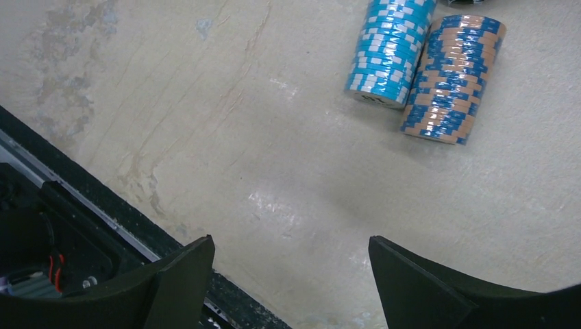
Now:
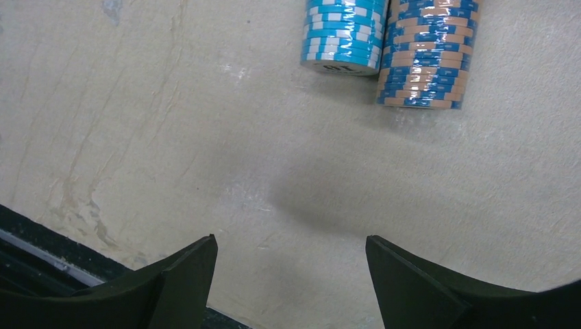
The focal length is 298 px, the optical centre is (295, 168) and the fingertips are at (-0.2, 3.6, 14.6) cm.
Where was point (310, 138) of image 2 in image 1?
[341, 152]
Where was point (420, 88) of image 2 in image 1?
[434, 124]
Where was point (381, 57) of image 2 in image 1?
[408, 95]
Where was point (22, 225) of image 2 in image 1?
[89, 186]
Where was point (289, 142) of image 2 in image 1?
[323, 152]
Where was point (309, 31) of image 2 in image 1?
[355, 68]
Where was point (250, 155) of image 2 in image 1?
[289, 158]
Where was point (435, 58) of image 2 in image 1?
[448, 103]
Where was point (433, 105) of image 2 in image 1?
[442, 138]
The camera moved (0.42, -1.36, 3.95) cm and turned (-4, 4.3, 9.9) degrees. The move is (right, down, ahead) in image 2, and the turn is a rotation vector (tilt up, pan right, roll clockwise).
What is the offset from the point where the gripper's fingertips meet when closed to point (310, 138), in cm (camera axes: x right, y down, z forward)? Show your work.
Same point in image 1: (341, 152)
Lens distortion: small, but the point shifts too little to triangulate reliably
Estimated depth ≈ 18.1 cm
Right of the camera = (x - centre x) × depth / focal length = (310 - 295) × 18.1 / 298 = 0.9 cm
Down from the camera = (y - centre y) × depth / focal length = (138 - 168) × 18.1 / 298 = -1.8 cm
Offset = (right, down, depth) - fingertips = (0.9, -1.8, 18.1) - (-0.2, 3.6, 14.6) = (1.1, -5.4, 3.5) cm
Is that point where the fingertips would close? no
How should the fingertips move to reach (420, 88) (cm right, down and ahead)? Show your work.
Same point in image 1: (434, 124)
Lens distortion: small
Without the rotation = (434, 124) rotated by (4, -4.3, -9.9) degrees = (398, 83)
Disparity in x = 398 - 420 = -22 px
Pixels from centre = 398 - 295 = 103 px
Depth = (focal length × move right - pixels from centre × move ahead) / disparity = (298 × 0.42 - 103 × 3.95) / (-22) = (125.16 - 406.85) / (-22) = -281.69 / (-22) = 12.8 cm
Right of the camera = (x - centre x) × depth / focal length = (420 - 295) × 12.8 / 298 = 5.4 cm
Down from the camera = (y - centre y) × depth / focal length = (88 - 168) × 12.8 / 298 = -3.4 cm
Offset = (right, down, depth) - fingertips = (5.4, -3.4, 12.8) - (-0.2, 3.6, 14.6) = (5.6, -7.0, -1.8) cm
Is that point where the fingertips would close? no
